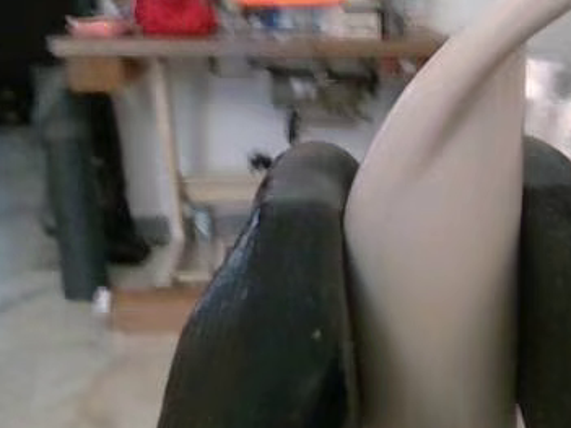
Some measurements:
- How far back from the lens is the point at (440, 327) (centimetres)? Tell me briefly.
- 7.2 cm from the camera.
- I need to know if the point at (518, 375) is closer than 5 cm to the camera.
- nope
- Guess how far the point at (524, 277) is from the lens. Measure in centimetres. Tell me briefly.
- Somewhere near 6.9 cm.
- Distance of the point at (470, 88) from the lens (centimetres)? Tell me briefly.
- Depth: 5.9 cm.
